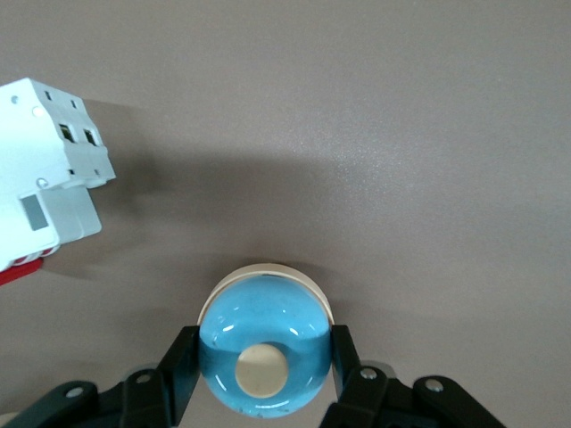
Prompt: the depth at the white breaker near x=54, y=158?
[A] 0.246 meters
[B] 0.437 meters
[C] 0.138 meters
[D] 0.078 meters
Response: [C] 0.138 meters

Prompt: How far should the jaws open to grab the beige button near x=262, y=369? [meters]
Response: 0.019 meters

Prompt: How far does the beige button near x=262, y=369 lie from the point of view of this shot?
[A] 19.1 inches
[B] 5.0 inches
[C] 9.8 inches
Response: [B] 5.0 inches

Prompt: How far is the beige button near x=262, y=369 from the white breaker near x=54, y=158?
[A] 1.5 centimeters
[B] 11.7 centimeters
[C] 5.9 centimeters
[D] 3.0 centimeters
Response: [B] 11.7 centimeters

